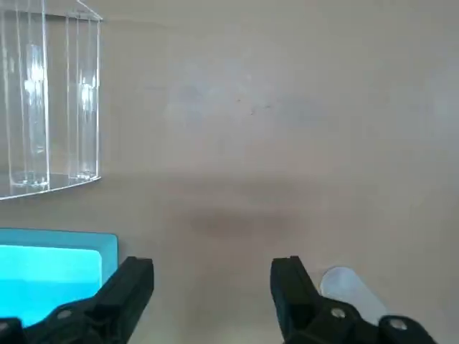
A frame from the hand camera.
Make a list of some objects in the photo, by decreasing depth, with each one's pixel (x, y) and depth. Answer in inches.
1. blue plastic tray: [41, 271], 23.7 in
2. white plastic object: [342, 284], 22.6 in
3. clear acrylic container: [49, 80], 21.2 in

